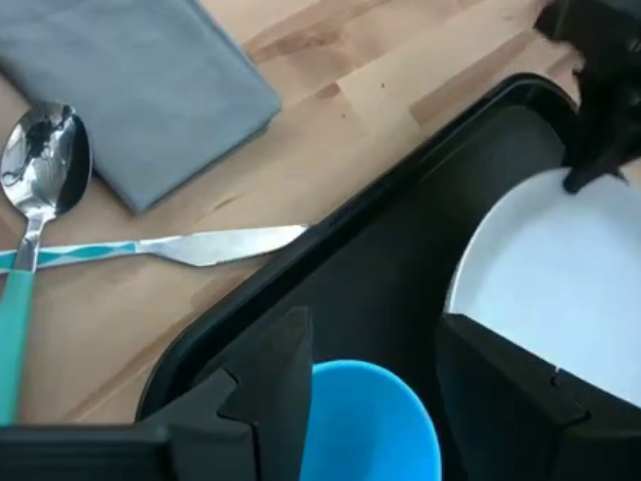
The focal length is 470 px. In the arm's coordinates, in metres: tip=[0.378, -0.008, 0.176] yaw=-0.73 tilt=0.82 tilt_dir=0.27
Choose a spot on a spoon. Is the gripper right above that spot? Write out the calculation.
Spoon: pixel (45, 172)
Spot straight below the gripper: (201, 366)
Offset right in the image ≈ -0.084 m
Offset up in the image ≈ 0.088 m
Image right, in the arm's axes = (cos(yaw), sin(yaw)) = (cos(-0.73), sin(-0.73)) = (0.745, -0.667)
Image up, in the arm's axes = (-sin(yaw), cos(yaw)) = (0.667, 0.745)
Move = offset right × image right + offset up × image up = -0.084 × (0.745, -0.667) + 0.088 × (0.667, 0.745) = (-0.004, 0.122) m
Goal = tip + move = (0.378, -0.008) + (-0.004, 0.122) = (0.374, 0.114) m
Distance to move = √((-0.004)² + 0.122²) = 0.122 m
Lined up (within 0.02 m)? 0.122 ≥ 0.02, so no
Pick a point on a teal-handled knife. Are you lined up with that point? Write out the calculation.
Teal-handled knife: pixel (208, 249)
Spot straight below the gripper: (201, 366)
Offset right in the image ≈ 0.000 m
Offset up in the image ≈ 0.064 m
Image right, in the arm's axes = (cos(yaw), sin(yaw)) = (cos(-0.73), sin(-0.73)) = (0.745, -0.667)
Image up, in the arm's axes = (-sin(yaw), cos(yaw)) = (0.667, 0.745)
Move = offset right × image right + offset up × image up = 0.000 × (0.745, -0.667) + 0.064 × (0.667, 0.745) = (0.043, 0.048) m
Goal = tip + move = (0.378, -0.008) + (0.043, 0.048) = (0.421, 0.040) m
Distance to move = √(0.043² + 0.048²) = 0.064 m
Lined up (within 0.02 m)? 0.064 ≥ 0.02, so no
